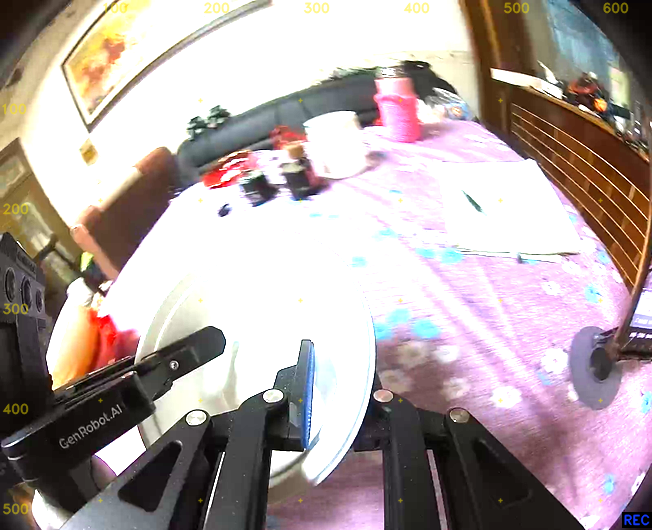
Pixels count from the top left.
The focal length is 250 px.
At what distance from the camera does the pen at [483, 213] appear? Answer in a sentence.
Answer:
Seen from the camera, the pen at [483, 213] lies at a depth of 249 millimeters.
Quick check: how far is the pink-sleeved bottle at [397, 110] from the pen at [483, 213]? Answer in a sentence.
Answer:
The pen at [483, 213] lies at a distance from the pink-sleeved bottle at [397, 110] of about 300 millimeters.
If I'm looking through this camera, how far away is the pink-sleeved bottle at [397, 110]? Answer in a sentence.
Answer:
The pink-sleeved bottle at [397, 110] lies at roughly 397 millimeters from the camera.
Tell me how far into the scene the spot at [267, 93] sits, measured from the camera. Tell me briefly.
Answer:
The scene depth at the spot at [267, 93] is 1274 millimeters.
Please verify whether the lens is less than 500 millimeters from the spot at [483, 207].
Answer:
Yes.
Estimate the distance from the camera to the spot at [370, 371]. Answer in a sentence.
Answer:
The estimated depth of the spot at [370, 371] from the camera is 76 millimeters.
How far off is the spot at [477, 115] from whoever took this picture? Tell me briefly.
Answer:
The spot at [477, 115] sits 1144 millimeters from the camera.
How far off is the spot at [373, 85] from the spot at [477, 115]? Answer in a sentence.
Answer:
A string stretched from the spot at [477, 115] to the spot at [373, 85] would measure 754 millimeters.
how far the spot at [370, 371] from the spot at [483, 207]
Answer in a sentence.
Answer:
The Euclidean distance from the spot at [370, 371] to the spot at [483, 207] measures 291 millimeters.
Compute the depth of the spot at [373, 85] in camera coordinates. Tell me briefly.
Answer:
The spot at [373, 85] is at a depth of 1056 millimeters.
